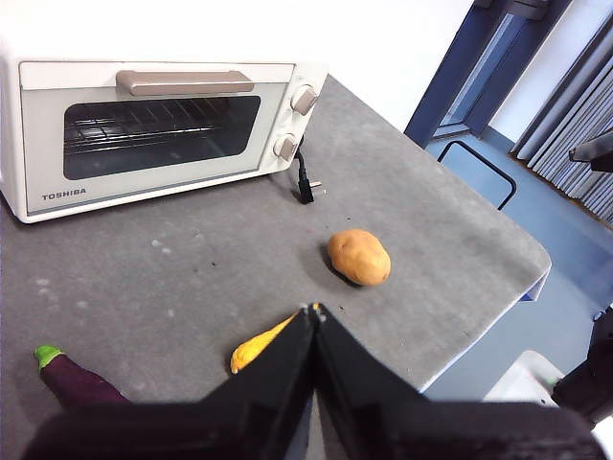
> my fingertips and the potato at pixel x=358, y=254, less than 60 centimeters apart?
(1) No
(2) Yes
2
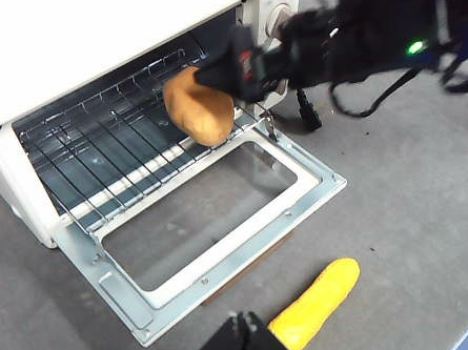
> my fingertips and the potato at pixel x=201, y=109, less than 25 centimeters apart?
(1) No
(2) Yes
1
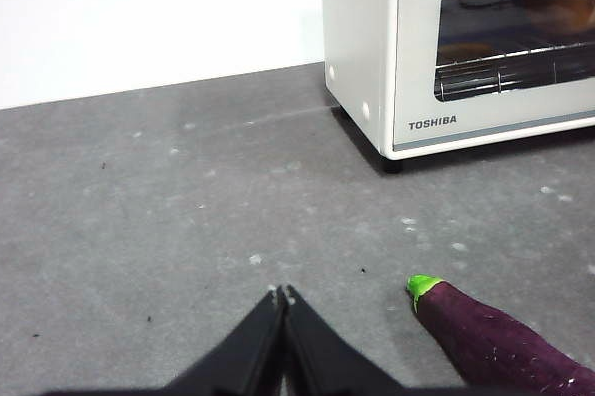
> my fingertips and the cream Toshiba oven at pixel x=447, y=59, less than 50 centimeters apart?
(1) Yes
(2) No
1
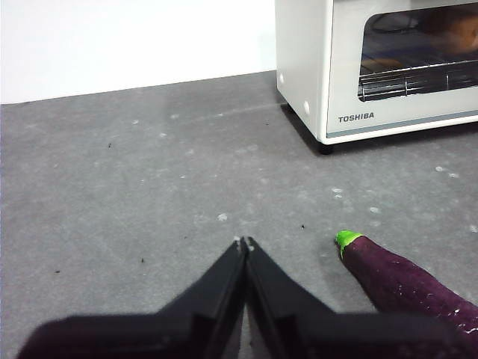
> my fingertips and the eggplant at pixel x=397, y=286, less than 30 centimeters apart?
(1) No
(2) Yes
2
